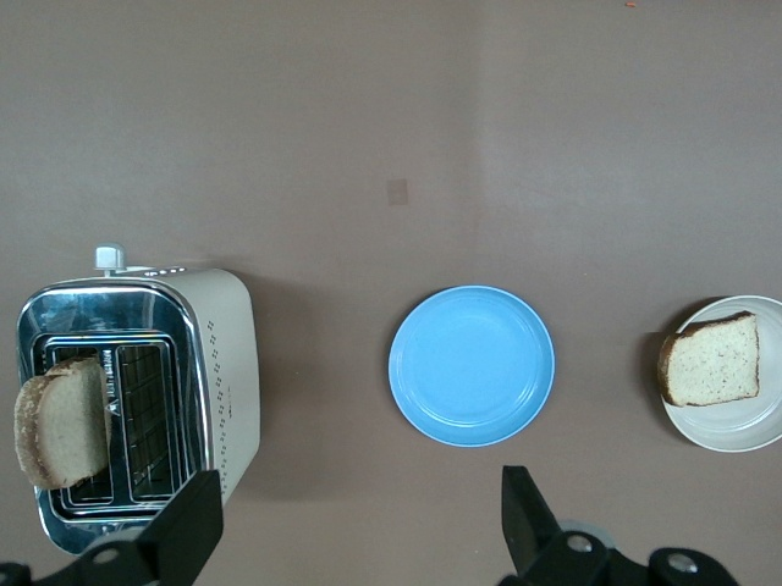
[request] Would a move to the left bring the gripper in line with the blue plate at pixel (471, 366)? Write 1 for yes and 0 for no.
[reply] 0
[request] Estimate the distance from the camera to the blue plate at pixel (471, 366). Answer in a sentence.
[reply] That's 0.579 metres.
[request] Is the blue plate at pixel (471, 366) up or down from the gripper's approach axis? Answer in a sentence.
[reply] You'd move down.
